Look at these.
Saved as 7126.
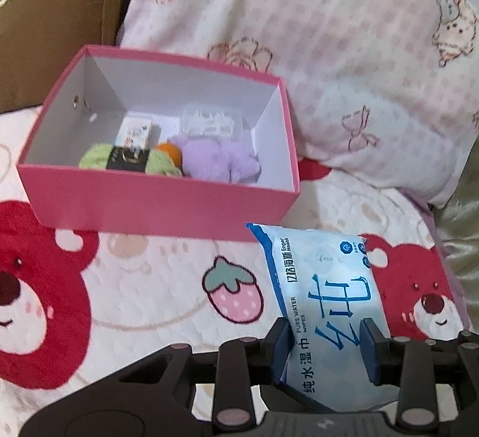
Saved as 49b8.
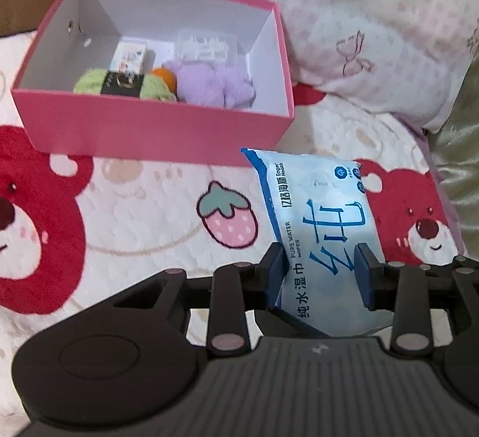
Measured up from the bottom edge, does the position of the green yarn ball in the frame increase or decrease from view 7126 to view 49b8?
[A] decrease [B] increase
[B] increase
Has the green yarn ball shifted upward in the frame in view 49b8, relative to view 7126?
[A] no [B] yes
[B] yes
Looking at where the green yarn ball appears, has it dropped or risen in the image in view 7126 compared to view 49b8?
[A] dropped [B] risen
[A] dropped
